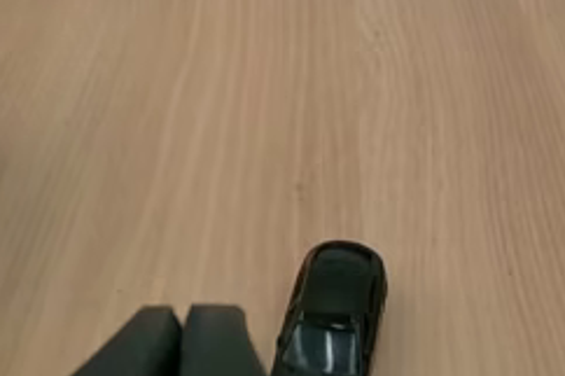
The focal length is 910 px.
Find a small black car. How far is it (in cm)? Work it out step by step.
Location: (328, 335)
Endpoints: (281, 333), (373, 351)
Apparent size = sqrt((373 - 281)^2 + (351 - 333)^2) = 94 px
Physical size ≈ 2.6 cm
Depth = focal length * physical size / apparent size = 910 * 2.6 / 94 = 25.2 cm
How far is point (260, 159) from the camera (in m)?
0.349
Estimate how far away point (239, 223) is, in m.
0.320
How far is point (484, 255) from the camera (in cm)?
30.6
